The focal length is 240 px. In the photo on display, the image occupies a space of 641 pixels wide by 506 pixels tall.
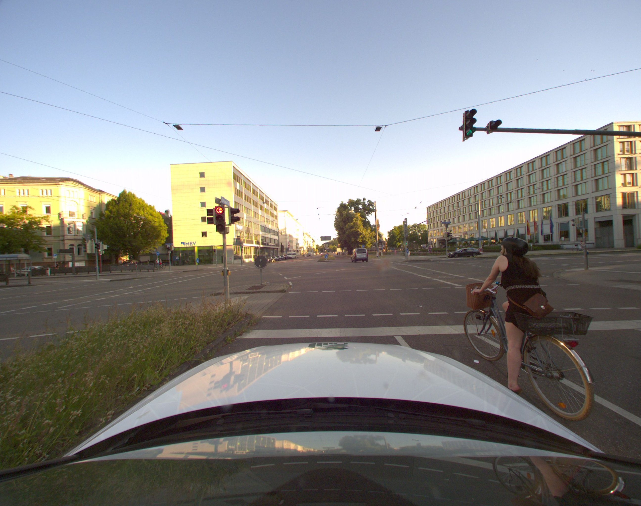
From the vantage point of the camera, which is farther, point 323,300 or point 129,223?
point 129,223

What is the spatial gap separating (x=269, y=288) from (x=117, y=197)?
53824 millimetres

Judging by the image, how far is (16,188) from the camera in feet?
140

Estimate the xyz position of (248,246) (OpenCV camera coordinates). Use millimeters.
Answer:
(-20578, -1470, 64926)

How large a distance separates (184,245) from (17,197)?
27158 millimetres

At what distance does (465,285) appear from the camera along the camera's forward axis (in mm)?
3508

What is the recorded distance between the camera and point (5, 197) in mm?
42321

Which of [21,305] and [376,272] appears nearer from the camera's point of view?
[21,305]

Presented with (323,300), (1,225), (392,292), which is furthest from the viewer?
(1,225)

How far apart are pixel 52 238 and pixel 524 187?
106150mm

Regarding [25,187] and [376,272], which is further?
[25,187]

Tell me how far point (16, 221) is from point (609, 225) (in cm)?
10566

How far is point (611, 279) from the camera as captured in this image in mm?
10853

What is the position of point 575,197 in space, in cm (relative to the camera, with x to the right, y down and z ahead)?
(5332, -1140, 5107)

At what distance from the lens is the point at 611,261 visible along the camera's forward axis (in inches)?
714

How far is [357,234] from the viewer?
2418 inches

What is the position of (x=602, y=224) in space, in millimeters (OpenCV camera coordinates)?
(54983, -5255, 47528)

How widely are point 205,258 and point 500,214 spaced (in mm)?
82695

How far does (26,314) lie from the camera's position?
8601 millimetres

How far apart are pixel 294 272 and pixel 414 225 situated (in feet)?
88.1

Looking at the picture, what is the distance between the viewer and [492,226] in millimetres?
77658

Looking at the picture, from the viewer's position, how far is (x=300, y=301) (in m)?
7.90

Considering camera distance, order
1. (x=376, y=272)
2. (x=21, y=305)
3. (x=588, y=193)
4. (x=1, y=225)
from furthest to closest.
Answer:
1. (x=588, y=193)
2. (x=1, y=225)
3. (x=376, y=272)
4. (x=21, y=305)
